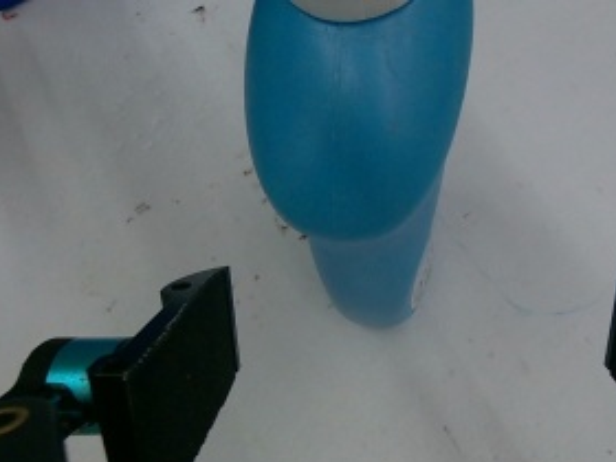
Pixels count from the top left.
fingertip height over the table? 0.138 m
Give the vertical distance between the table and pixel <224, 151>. 0.000 m
